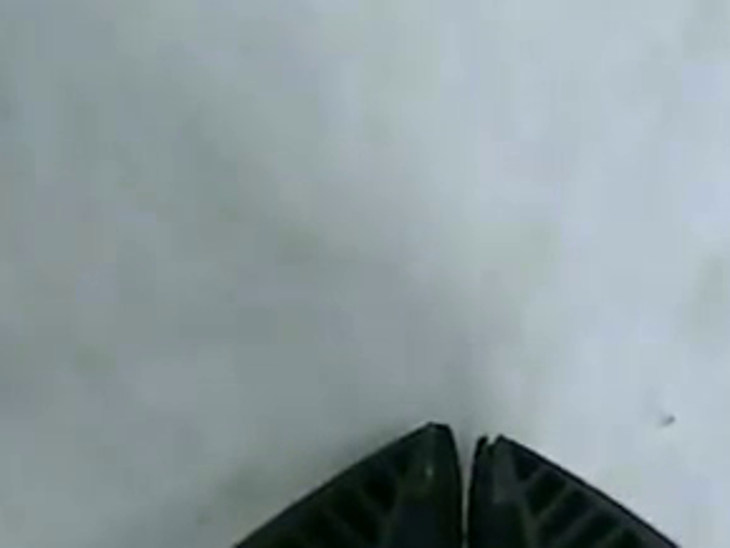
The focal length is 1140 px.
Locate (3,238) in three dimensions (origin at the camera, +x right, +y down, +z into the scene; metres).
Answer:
(-0.039, -0.004, 0.134)

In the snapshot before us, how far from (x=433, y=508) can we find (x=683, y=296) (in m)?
0.042

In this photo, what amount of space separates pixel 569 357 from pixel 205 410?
0.143ft

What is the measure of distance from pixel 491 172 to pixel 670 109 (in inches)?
0.89

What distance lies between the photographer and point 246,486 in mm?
138

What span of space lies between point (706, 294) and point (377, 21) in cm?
5.1

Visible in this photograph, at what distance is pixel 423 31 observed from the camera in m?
0.131

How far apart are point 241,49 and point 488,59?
0.027 m

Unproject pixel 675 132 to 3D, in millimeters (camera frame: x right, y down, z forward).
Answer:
(37, -17, 133)

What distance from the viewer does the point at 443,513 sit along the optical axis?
4.80 inches

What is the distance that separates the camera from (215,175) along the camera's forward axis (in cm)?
13.3

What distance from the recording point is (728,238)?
135mm

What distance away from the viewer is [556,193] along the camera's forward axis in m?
0.134

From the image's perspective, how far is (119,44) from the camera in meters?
0.131

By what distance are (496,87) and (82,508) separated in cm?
6.9

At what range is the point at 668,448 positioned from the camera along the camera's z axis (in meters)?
0.139

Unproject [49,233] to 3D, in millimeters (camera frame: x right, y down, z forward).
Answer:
(-34, -4, 134)

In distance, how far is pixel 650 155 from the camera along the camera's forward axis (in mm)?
133
